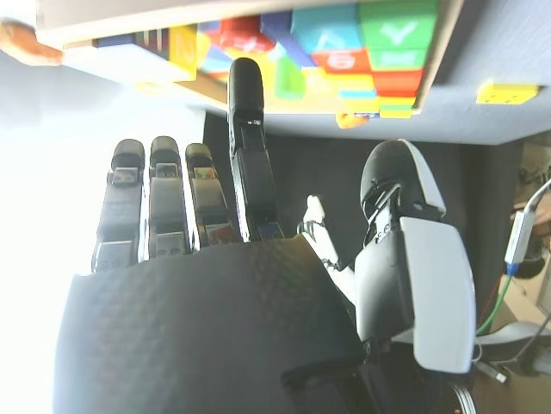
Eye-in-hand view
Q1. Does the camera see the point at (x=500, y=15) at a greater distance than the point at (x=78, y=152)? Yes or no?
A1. no

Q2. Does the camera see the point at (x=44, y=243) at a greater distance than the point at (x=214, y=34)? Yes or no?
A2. yes

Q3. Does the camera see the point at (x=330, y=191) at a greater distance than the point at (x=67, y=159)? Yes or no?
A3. yes

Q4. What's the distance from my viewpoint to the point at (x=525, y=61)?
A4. 201 mm

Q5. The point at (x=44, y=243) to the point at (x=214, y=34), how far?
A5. 388 mm

